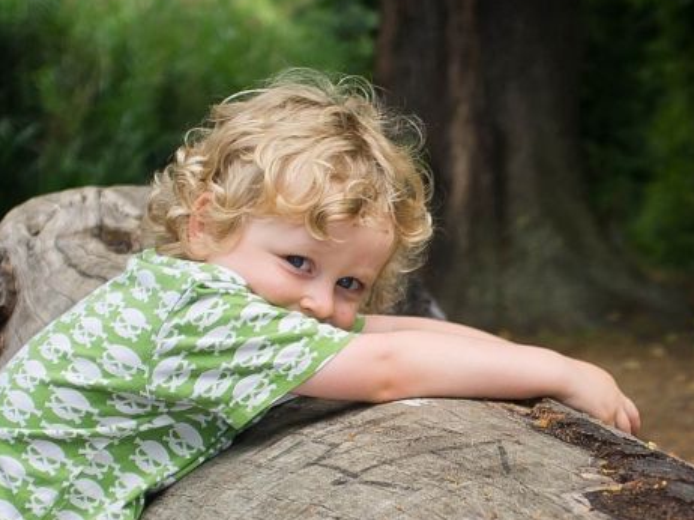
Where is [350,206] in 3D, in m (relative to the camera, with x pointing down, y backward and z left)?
(-0.08, -2.35, -0.01)

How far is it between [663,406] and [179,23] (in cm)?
1129

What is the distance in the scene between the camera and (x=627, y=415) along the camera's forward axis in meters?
2.48

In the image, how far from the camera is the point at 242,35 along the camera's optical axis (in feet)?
54.4

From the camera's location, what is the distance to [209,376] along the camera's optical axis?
89.4 inches

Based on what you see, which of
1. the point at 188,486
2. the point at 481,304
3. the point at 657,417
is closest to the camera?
the point at 188,486

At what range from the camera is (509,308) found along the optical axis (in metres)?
7.28

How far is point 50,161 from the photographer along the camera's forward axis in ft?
35.7

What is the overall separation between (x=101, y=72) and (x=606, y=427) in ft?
36.8

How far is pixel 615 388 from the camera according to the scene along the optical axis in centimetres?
246

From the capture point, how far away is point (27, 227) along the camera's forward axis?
3497mm

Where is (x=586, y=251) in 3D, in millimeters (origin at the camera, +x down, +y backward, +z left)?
(-39, -7541, -1198)

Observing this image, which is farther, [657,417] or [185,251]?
[657,417]

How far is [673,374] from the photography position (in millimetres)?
6544

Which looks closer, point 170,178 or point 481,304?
point 170,178

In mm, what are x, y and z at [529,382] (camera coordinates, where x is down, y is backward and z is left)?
(194, -2369, -289)

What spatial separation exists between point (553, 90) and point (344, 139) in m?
5.35

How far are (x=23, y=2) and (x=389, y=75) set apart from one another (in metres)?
5.34

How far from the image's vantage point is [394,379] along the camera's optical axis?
2.29 meters

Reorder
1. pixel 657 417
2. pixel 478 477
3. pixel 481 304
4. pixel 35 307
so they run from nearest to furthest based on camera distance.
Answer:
pixel 478 477
pixel 35 307
pixel 657 417
pixel 481 304

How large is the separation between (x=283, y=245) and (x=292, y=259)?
0.11ft

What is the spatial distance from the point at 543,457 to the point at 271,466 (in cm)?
43
